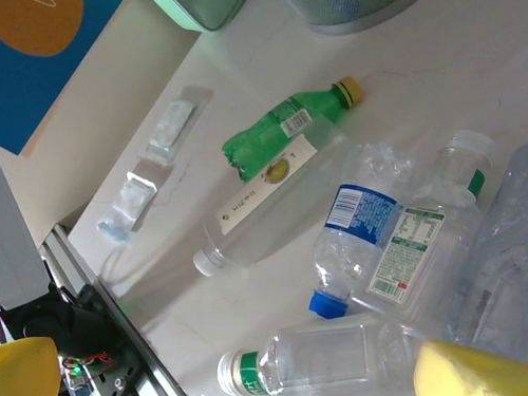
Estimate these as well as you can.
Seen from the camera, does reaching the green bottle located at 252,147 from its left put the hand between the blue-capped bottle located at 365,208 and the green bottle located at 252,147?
No.
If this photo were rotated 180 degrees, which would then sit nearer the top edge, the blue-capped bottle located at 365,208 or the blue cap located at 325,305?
The blue cap.
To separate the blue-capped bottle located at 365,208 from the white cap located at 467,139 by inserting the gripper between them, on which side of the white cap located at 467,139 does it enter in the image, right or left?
Left.
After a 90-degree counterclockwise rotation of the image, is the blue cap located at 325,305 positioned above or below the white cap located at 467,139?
Below.
